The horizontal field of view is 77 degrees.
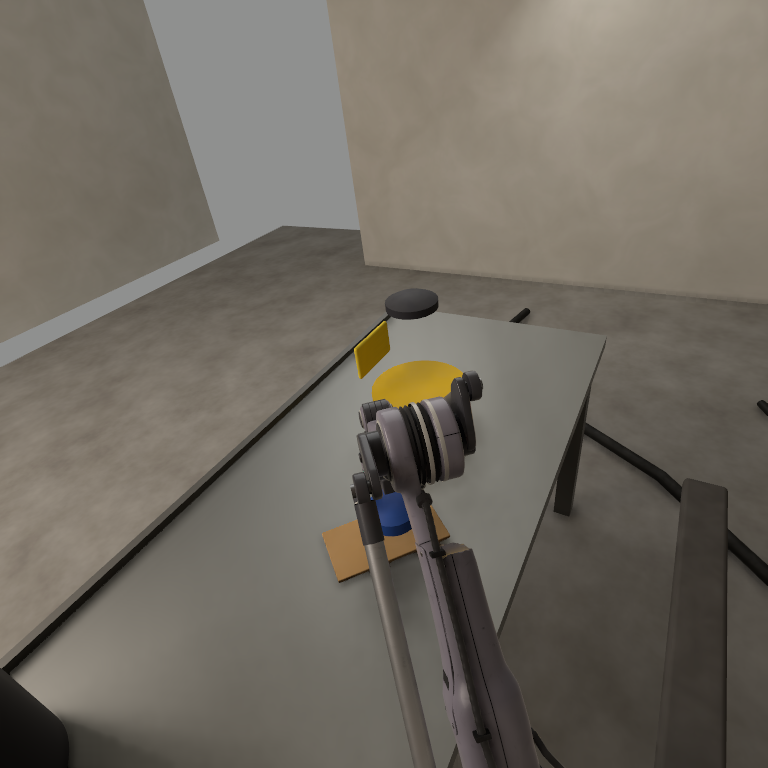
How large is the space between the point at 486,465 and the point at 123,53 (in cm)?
507.4

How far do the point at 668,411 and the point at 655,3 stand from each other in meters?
2.099

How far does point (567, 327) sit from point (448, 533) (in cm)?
240.2

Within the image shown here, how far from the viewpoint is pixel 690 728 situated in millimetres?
668

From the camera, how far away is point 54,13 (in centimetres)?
373.1

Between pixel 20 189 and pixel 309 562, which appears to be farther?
pixel 20 189

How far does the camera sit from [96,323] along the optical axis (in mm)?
3952

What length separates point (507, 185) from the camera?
3.328m

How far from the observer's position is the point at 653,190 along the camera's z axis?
2.921 m

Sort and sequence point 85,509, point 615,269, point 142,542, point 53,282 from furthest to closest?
point 53,282 → point 615,269 → point 85,509 → point 142,542

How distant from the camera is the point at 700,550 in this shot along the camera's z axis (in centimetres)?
88.4

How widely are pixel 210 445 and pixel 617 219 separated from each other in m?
2.842

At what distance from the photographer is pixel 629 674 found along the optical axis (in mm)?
1384

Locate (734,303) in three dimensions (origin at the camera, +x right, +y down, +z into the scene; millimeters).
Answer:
(2195, -504, 3007)

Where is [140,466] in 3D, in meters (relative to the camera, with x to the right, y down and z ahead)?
(-1.216, 0.412, 2.399)

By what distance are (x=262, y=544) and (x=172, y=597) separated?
0.602 ft

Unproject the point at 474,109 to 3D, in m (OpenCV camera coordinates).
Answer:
(0.597, -1.811, 3.168)

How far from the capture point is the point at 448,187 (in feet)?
11.625

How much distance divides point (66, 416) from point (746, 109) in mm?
4141

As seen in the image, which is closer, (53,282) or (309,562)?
(309,562)

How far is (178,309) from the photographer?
3988 millimetres

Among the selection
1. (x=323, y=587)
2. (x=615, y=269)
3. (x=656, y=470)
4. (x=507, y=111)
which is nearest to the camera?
(x=323, y=587)

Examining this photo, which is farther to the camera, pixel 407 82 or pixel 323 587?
pixel 407 82
